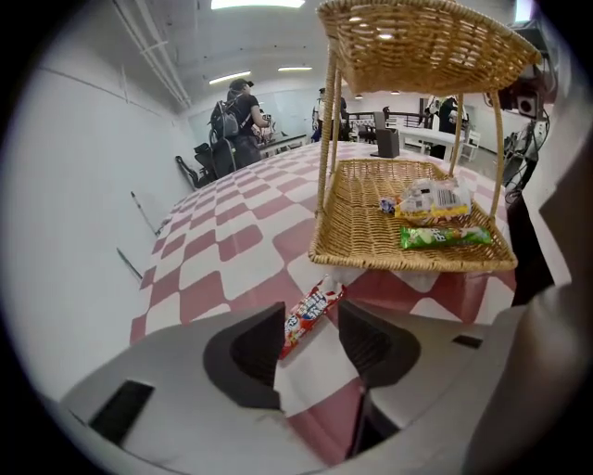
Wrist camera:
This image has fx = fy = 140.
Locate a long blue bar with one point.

no long blue bar visible

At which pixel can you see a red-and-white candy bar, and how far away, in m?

(319, 300), 0.127m

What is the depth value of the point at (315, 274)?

0.163m

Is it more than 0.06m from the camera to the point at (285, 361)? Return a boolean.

true

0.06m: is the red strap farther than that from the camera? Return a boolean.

not in the image

